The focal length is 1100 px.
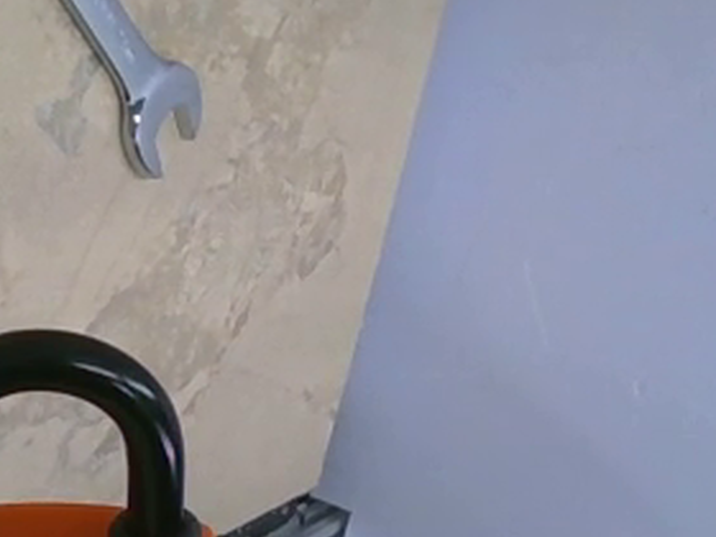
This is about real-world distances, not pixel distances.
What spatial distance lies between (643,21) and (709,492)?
0.958ft

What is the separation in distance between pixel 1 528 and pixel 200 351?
44.5cm

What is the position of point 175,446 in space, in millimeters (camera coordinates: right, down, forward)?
(-21, 20, 122)

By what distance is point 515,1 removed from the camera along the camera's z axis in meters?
0.76

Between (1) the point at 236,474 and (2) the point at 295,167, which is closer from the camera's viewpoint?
(2) the point at 295,167

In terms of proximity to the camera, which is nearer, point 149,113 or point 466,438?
point 149,113

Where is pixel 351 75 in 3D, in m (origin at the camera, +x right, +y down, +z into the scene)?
(-0.007, -0.106, 0.637)

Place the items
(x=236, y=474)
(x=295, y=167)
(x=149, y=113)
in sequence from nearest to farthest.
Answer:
(x=149, y=113), (x=295, y=167), (x=236, y=474)

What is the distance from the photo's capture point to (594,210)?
2.463ft

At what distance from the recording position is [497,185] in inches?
30.46

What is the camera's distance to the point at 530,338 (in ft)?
2.53

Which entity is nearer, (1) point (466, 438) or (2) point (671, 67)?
(2) point (671, 67)

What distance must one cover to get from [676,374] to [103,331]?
0.40 m

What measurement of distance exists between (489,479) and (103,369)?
0.69 metres

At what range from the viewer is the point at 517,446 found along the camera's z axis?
778 mm

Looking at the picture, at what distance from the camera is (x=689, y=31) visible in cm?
72.3

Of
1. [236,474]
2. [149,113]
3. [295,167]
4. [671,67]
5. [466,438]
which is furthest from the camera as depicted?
[466,438]

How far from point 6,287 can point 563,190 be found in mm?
437

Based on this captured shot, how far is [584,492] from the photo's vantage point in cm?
76.3

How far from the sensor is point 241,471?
662 mm

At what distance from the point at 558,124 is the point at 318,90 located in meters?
0.21

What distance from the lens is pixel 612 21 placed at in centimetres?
74.0

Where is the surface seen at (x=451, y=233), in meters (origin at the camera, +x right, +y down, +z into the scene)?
(0.059, -0.022, 0.787)
